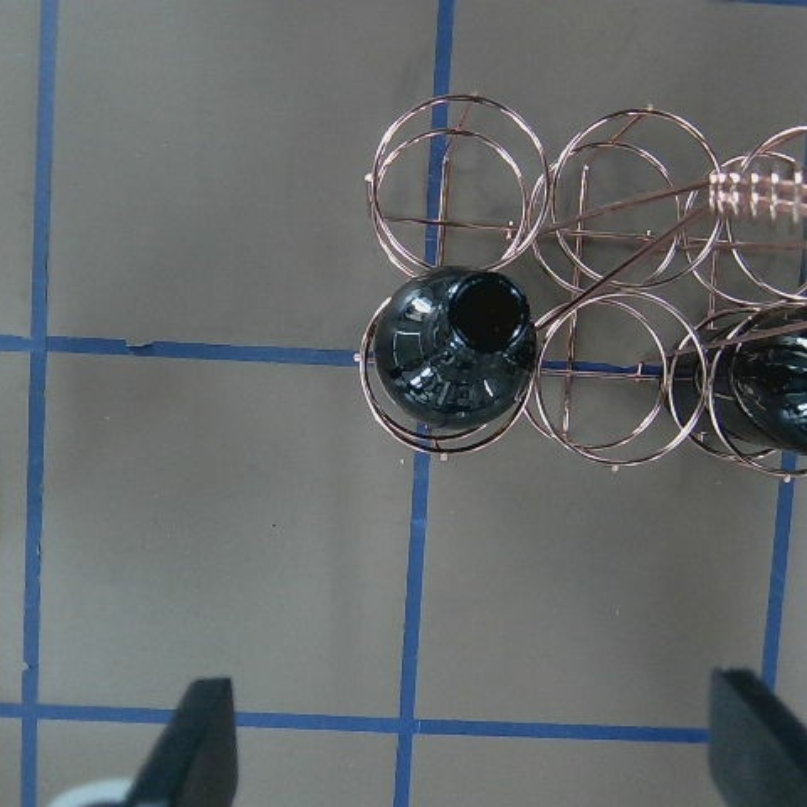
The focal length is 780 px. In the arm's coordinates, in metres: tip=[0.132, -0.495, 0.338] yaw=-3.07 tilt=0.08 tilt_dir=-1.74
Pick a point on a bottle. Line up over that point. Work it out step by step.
Bottle: at (456, 335)
Where the gripper would land: (420, 485)
Gap right in the picture ≈ 0.006 m
Gap up in the picture ≈ 0.078 m
Picture right, in the arm's axes = (cos(yaw), sin(yaw)) = (cos(-3.07), sin(-3.07)) = (-0.997, -0.072)
Picture up, in the arm's axes = (-sin(yaw), cos(yaw)) = (0.072, -0.997)
Move = gap right × picture right + gap up × picture up = 0.006 × (-0.997, -0.072) + 0.078 × (0.072, -0.997) = (0.000, -0.078) m
New position = tip + move = (0.132, -0.495) + (0.000, -0.078) = (0.132, -0.573) m
Distance to move = √(0.000² + (-0.078)²) = 0.078 m
Lined up before moving (within 0.02 m)? 0.078 ≥ 0.02, so no
